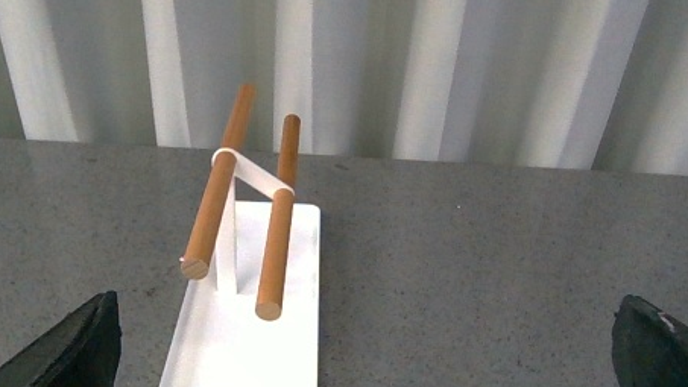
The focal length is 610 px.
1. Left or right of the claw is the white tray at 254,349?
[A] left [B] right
A
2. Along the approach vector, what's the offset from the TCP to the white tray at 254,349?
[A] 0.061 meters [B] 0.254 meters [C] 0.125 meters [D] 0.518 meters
B
